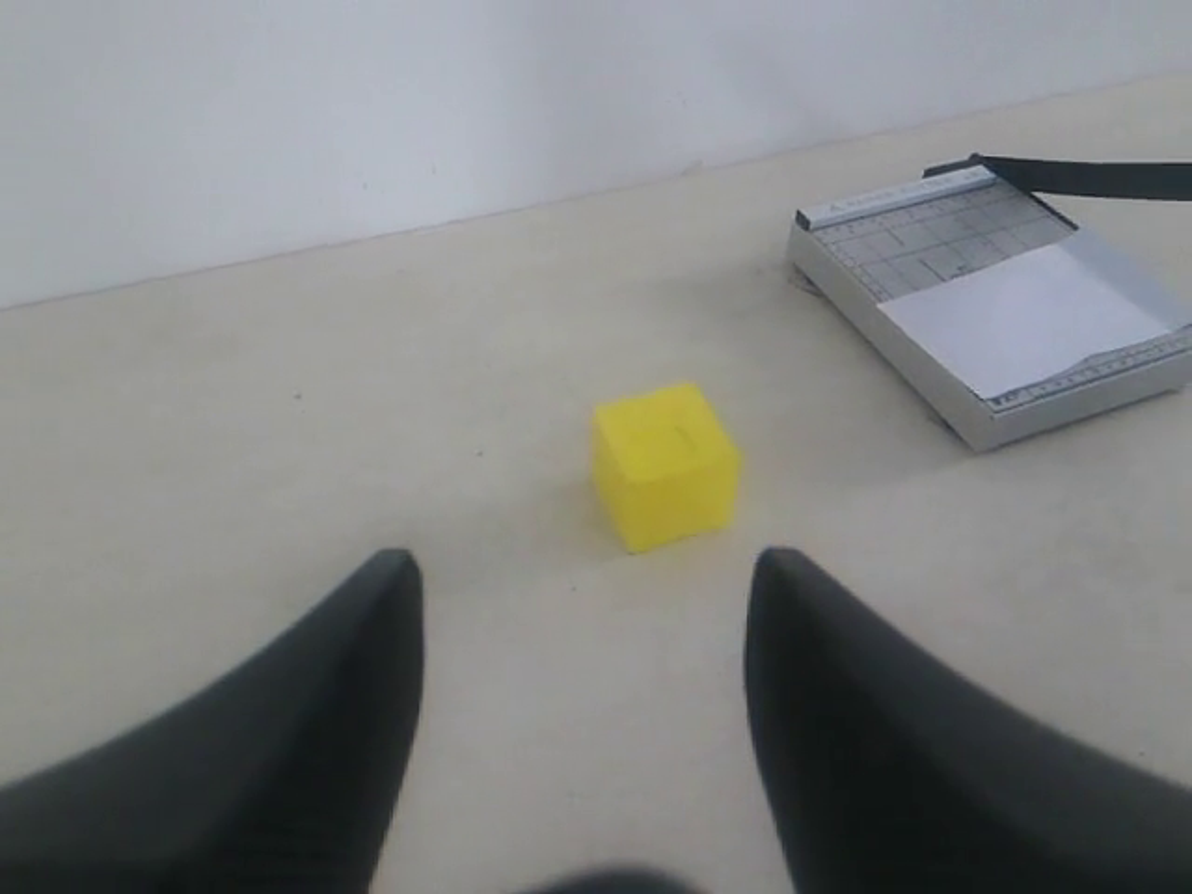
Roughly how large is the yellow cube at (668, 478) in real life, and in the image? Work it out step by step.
Real span: about 8.0 cm
Edge pixels: (645, 396), (685, 536)
Apparent span = sqrt((685 - 645)^2 + (536 - 396)^2) = 146 px
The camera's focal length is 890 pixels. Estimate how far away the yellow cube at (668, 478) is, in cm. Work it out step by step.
Depth = focal length * real span / apparent span = 890 * 8.0 / 146 = 48.8 cm
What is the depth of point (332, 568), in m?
0.494
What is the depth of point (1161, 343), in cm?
56.2
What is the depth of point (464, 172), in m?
0.707
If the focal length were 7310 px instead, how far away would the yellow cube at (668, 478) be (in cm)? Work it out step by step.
Depth = focal length * real span / apparent span = 7310 * 8.0 / 146 = 400.5 cm
